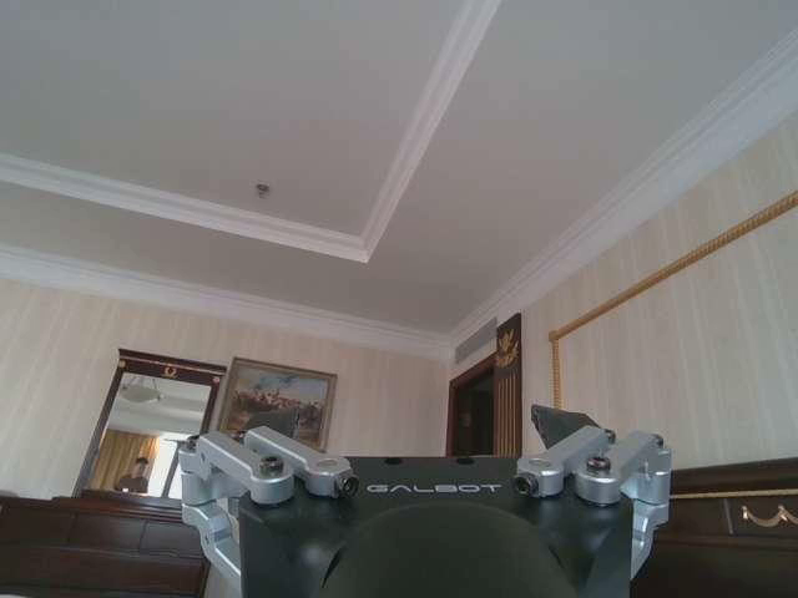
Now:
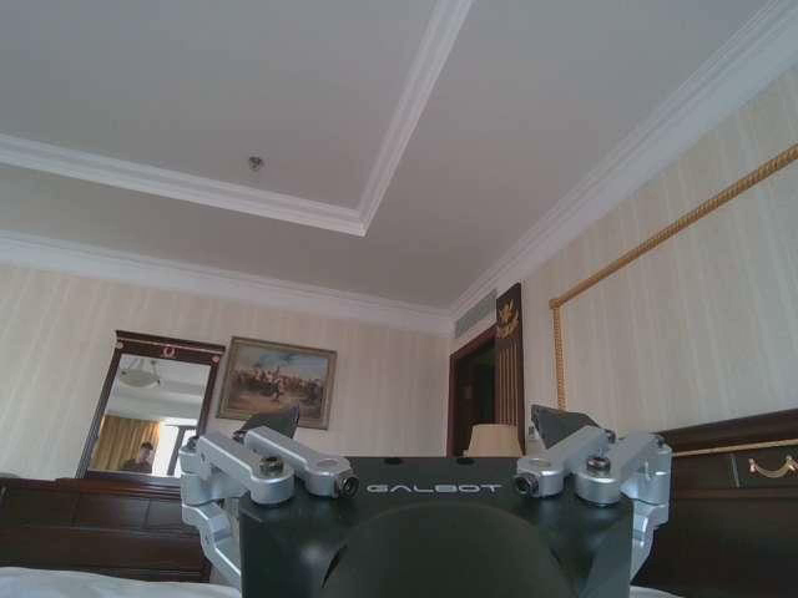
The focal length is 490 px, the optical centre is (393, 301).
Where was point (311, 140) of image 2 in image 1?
[317, 170]
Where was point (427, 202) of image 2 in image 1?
[429, 232]
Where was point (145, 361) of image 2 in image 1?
[146, 379]
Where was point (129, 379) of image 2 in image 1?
[129, 394]
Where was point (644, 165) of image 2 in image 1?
[643, 204]
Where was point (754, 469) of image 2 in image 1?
[747, 516]
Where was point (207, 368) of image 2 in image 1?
[208, 388]
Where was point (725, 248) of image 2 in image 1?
[720, 292]
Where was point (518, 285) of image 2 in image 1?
[518, 315]
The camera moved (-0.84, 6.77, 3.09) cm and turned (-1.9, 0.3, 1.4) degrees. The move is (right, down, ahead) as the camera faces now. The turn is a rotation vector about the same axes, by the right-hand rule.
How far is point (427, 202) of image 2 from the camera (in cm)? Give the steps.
Same point in image 1: (429, 232)
Lens distortion: small
Without the rotation = (429, 232) rotated by (1.9, -0.3, -1.4) degrees = (425, 215)
Shift in y = 215 − 202 = 13 px
Pixels from centre = 215 − 301 = -86 px
Depth = (focal length × move down − pixels from centre × move ahead) / shift = (490 × 6.77 − (-86) × 3.09) / 13 = (3317.3 − (-265.74)) / 13 = 3583.04 / 13 = 275.6 cm
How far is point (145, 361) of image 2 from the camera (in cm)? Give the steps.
Same point in image 1: (146, 379)
Lens distortion: small
Without the rotation = (146, 379) rotated by (1.9, -0.3, -1.4) degrees = (146, 369)
Shift in y = 369 − 361 = 8 px, too small to triangulate
Estimated depth ≈ 337.7 cm
